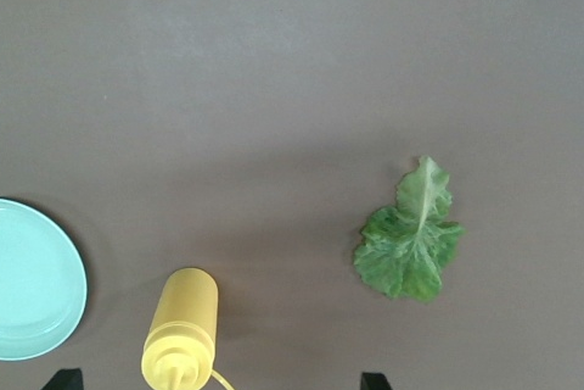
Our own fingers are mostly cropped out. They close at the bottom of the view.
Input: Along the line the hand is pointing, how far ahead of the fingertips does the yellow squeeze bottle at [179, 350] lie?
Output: roughly 0.228 meters
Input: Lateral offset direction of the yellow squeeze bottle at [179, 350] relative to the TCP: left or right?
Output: left
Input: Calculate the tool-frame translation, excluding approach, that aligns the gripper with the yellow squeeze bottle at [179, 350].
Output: left 0.053 meters / down 0.084 meters
